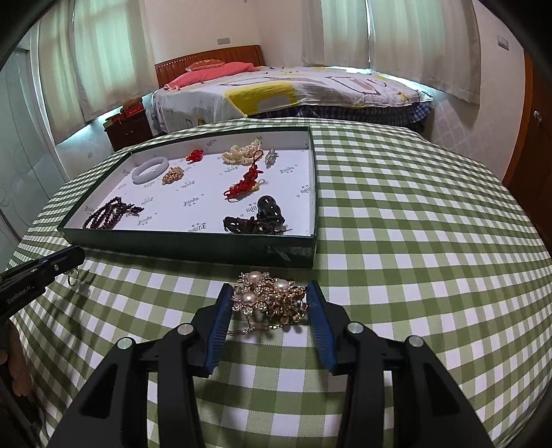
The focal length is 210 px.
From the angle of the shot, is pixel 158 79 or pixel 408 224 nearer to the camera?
pixel 408 224

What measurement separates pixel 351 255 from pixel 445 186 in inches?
8.20

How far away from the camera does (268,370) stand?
10.6 cm

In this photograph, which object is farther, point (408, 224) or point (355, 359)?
point (408, 224)

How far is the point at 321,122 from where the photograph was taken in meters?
0.443

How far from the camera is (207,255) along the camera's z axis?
0.157 meters

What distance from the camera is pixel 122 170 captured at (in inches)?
12.08

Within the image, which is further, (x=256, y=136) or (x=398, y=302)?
(x=256, y=136)

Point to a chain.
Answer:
[271, 296]

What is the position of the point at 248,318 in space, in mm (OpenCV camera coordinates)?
(-13, 51, 126)

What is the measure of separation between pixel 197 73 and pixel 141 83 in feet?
2.209

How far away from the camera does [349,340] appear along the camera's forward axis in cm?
7.1

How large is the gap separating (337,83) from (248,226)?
86.7cm

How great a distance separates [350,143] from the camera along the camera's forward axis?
0.986 ft

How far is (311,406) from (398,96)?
1.294 meters

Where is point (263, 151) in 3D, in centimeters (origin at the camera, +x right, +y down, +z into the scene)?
(-0.8, -12.6, 29.4)

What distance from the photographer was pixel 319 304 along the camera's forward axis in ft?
0.324

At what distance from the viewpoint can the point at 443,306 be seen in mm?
112
